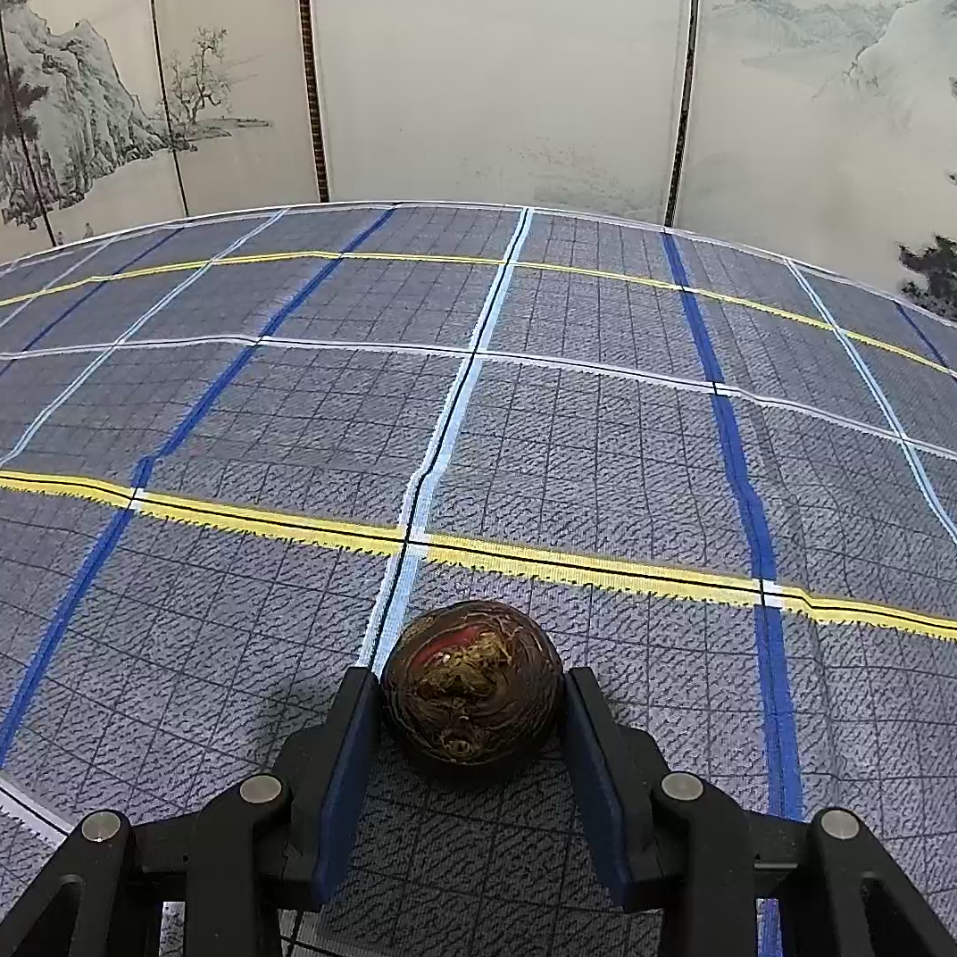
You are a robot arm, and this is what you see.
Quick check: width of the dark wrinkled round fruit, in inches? About 1.4 inches
